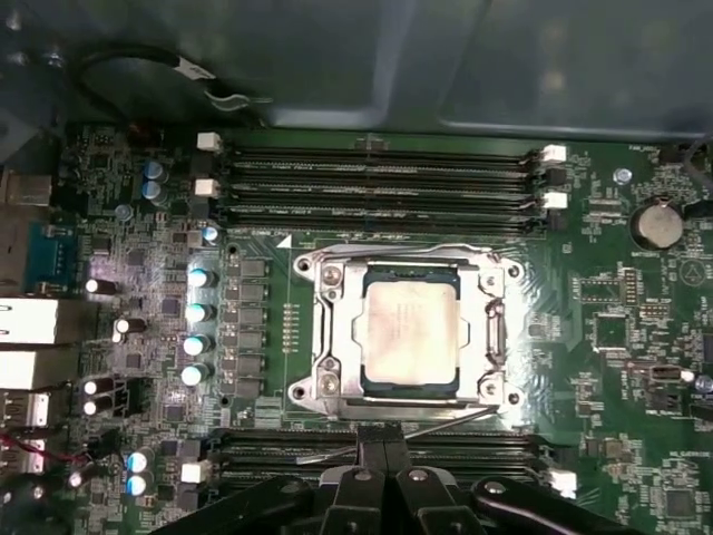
What's the distance to the cpu cover @ <335, 336> from the camera position? (Unit: mm) No need to be exact. Use a full sentence. -> From where the picture was taken, the cpu cover @ <335, 336> is about 189 mm away.
Let me check the distance from the cpu cover @ <335, 336> to the surface at <642, 362>. (Unit: mm) No need to be exact. Use a full sentence. -> The straight-line distance between the cpu cover @ <335, 336> and the surface at <642, 362> is 138 mm.
Estimate how far from the lens the surface at <198, 214> is. (Unit: mm) No need to be exact. Use a full sentence. -> From the lens, the surface at <198, 214> is about 180 mm away.
Estimate depth: the surface at <254, 119>. (Unit: mm) No need to be exact. Use a full sentence. -> Along the camera's viewing axis, the surface at <254, 119> is 199 mm out.
Estimate the real-world distance between the surface at <660, 385> and the surface at <33, 410>. (Unit: mm) No need to be exact. Use a full sentence. -> The segment joining the surface at <660, 385> and the surface at <33, 410> has a length of 264 mm.
i need the depth for the surface at <145, 297>
(Unit: mm) No need to be exact. Use a full sentence. -> Along the camera's viewing axis, the surface at <145, 297> is 194 mm out.
